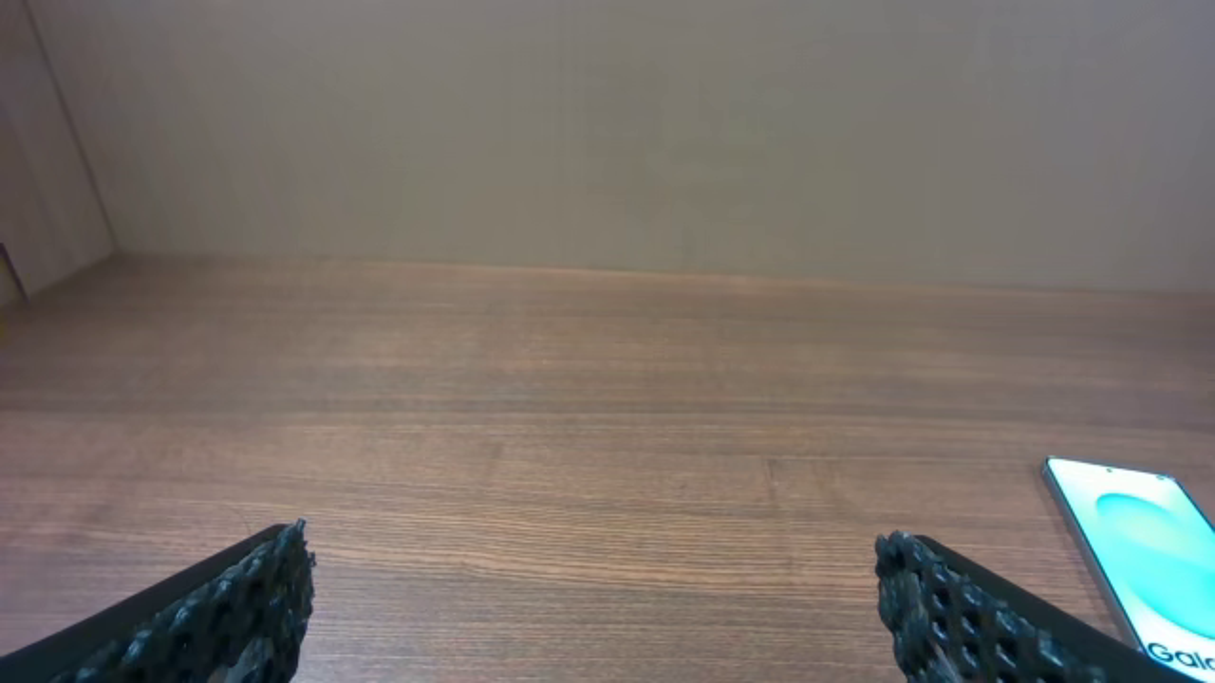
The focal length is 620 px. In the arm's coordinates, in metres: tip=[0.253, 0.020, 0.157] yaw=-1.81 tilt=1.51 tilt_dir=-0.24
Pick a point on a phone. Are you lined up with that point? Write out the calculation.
Phone: at (1141, 528)
Going straight down, the gripper lands: below the picture
Gap right in the picture: about 0.292 m
Gap up in the picture: about 0.169 m
Picture right, in the arm's axes = (cos(yaw), sin(yaw)) = (cos(-1.81), sin(-1.81)) = (-0.237, -0.972)
Picture up, in the arm's axes = (-sin(yaw), cos(yaw)) = (0.972, -0.237)
Move = gap right * picture right + gap up * picture up = 0.292 * (-0.237, -0.972) + 0.169 * (0.972, -0.237) = (0.095, -0.324) m
Goal = tip + move = (0.253, 0.020) + (0.095, -0.324) = (0.348, -0.304) m
Length of the move = sqrt(0.095^2 + (-0.324)^2) = 0.338 m
Lined up (within 0.02 m)? 0.338 >= 0.02, so no
